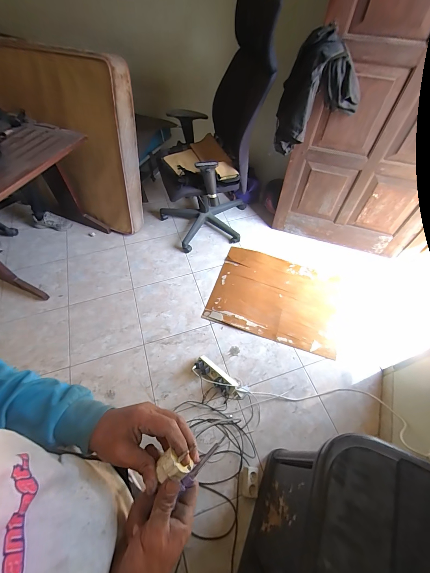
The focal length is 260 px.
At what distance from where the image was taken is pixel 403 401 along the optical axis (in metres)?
1.234

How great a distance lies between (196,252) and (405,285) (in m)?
1.449

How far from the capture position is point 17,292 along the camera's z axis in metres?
1.651

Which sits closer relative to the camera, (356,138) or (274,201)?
(356,138)

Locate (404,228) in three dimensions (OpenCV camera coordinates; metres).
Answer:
(1.201, -0.371, 1.630)

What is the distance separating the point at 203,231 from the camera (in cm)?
200.5

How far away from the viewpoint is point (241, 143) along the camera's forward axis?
1326 mm

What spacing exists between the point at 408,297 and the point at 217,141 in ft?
5.480

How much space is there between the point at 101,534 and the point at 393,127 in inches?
69.94

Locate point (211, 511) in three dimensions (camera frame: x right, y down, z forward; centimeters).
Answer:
(-1.4, 94.9, 108.3)

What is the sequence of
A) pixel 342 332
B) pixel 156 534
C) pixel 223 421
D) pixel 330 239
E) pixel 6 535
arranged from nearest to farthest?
1. pixel 6 535
2. pixel 156 534
3. pixel 223 421
4. pixel 342 332
5. pixel 330 239

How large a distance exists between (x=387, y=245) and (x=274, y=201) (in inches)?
33.42

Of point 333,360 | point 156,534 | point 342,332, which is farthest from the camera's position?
point 342,332

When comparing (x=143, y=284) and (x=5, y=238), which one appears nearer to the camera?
(x=143, y=284)

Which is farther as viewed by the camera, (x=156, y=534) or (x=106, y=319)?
(x=106, y=319)

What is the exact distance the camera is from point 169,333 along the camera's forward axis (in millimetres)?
1510

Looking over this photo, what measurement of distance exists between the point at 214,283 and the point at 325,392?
2.928 feet

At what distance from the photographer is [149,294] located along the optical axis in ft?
5.425

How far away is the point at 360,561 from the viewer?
417 mm

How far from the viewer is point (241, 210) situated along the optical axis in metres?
2.106

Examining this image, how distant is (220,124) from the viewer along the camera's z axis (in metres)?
1.657

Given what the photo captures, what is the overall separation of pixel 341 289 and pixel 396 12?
1.379 meters

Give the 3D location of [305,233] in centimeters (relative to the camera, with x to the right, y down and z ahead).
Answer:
(67.8, -39.4, 192.6)
